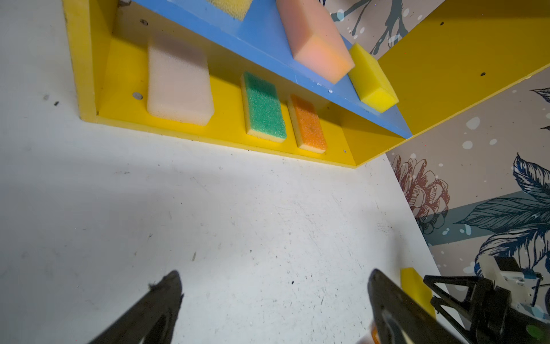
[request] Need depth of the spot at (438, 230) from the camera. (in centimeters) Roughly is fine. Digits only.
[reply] 62
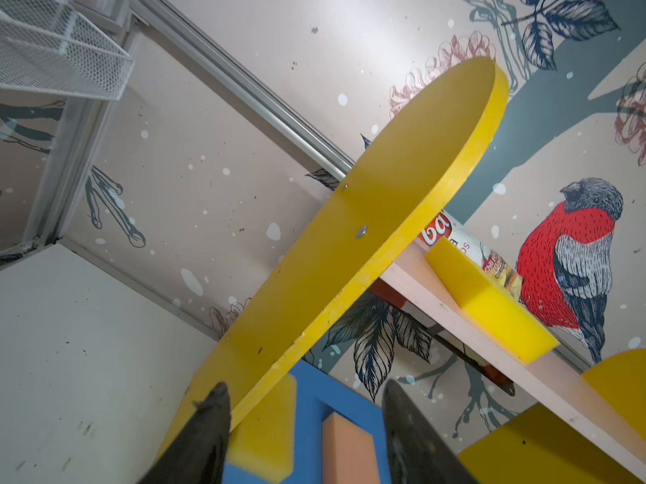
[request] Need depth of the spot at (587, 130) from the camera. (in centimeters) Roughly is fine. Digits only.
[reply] 47
